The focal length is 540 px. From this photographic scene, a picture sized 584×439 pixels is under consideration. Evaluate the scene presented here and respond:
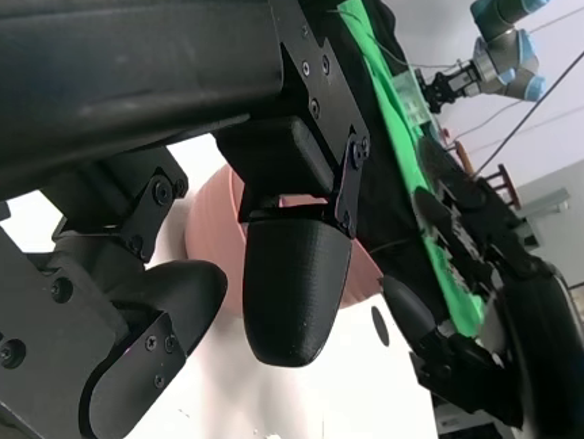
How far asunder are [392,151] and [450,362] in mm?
789

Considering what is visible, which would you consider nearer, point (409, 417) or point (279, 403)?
point (279, 403)

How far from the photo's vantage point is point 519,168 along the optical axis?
2483 millimetres

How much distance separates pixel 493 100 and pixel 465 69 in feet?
2.626

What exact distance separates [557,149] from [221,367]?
245.5 centimetres

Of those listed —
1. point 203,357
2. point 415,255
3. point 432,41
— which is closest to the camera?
point 203,357

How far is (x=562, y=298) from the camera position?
0.872 ft

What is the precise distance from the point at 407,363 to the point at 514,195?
0.816 meters

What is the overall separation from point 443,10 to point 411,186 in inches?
52.22

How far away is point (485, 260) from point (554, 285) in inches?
1.45

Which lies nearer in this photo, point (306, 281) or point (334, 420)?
point (306, 281)

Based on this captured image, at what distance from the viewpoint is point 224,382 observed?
34.8cm

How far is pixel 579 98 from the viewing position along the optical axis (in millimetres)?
2293

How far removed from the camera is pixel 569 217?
5.551ft

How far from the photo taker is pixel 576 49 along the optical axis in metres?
2.187

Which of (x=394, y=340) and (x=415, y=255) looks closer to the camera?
(x=394, y=340)

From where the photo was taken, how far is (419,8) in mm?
2122

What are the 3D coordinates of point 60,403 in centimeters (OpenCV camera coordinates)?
(-3.8, 3.1, 8.8)

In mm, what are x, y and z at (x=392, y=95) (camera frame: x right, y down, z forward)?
(204, -252, 1101)

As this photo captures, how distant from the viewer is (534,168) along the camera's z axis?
8.135 ft

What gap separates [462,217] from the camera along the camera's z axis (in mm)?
297

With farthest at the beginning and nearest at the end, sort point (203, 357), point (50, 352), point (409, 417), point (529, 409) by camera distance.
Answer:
point (409, 417)
point (203, 357)
point (529, 409)
point (50, 352)

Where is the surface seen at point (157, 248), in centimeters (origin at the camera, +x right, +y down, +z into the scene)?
(-8.4, 1.8, 33.6)
